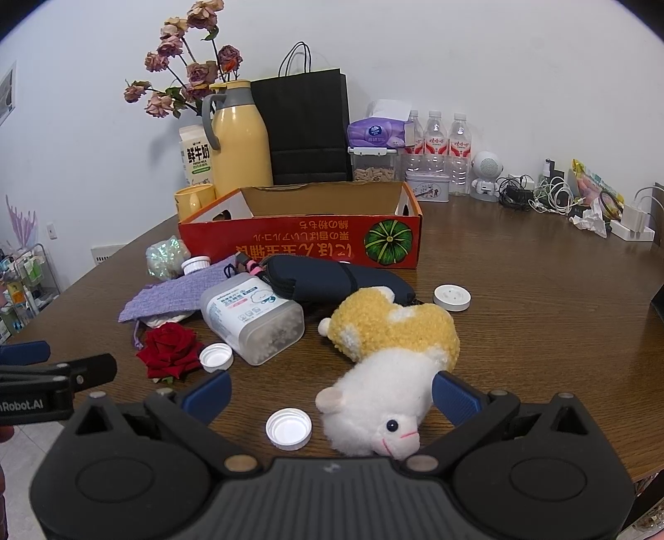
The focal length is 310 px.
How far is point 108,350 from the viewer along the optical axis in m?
0.272

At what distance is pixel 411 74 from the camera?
62.5cm

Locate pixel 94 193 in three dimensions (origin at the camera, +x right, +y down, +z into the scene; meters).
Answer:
(-1.025, -0.457, 0.979)

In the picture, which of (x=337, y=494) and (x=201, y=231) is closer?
(x=337, y=494)

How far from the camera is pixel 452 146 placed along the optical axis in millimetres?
670

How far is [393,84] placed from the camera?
25.59 inches

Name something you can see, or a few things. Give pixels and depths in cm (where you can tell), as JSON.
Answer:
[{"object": "yellow-and-white plush lamb", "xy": [386, 362], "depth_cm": 18.2}, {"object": "clear plastic jar", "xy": [253, 316]}, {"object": "dark blue case", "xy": [340, 278], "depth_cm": 26.9}, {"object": "open red cardboard box", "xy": [299, 241], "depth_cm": 38.0}]

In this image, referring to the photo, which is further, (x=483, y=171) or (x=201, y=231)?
(x=483, y=171)

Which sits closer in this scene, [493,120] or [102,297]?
[102,297]

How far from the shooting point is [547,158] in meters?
0.650

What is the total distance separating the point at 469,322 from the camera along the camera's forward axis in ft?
0.934

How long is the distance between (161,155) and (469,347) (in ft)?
3.532

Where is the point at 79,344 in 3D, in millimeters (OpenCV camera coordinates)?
(-313, 55, 282)

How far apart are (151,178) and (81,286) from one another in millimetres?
667

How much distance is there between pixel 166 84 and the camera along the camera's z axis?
0.718 meters

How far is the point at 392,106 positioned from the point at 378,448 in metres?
0.740

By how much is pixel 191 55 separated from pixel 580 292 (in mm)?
1083

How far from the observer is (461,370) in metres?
0.233
